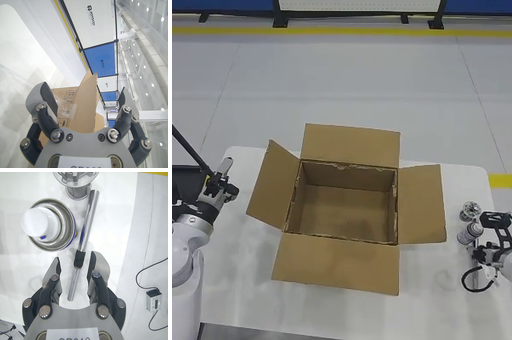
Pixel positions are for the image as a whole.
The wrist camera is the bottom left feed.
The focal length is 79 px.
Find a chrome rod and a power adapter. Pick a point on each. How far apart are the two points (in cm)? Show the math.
Chrome rod: pixel (87, 222), depth ≈ 13.6 cm
Power adapter: pixel (153, 301), depth ≈ 72.7 cm
Difference across the image ≈ 90.7 cm
Depth difference = 72.7 - 13.6 = 59.1 cm
Straight-line distance = √(difference across the image² + depth difference²) = √(90.7² + 59.1²) = 108.3 cm
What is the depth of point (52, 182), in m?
0.14
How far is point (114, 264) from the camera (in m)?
0.17
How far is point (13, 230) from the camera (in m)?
0.17
